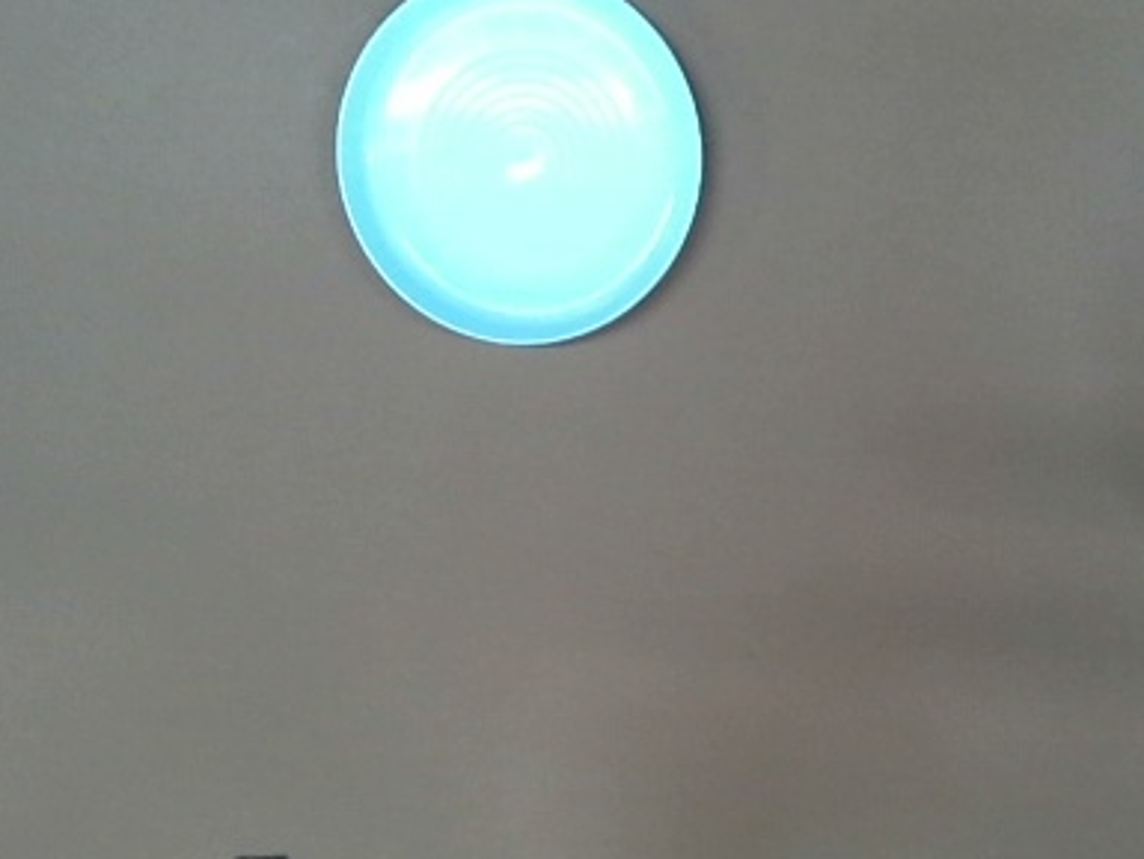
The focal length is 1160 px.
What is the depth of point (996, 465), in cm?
62.0
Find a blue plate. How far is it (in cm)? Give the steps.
Position in the image: (521, 129)
Endpoints: (337, 154), (699, 154)
Size in the image = 699 - 337 = 362 px
Actual size: about 18.4 cm
Distance from the camera = focal length * actual size / size in the image = 1160 * 18.4 / 362 = 59.0 cm
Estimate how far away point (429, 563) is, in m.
0.645
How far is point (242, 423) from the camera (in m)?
0.632
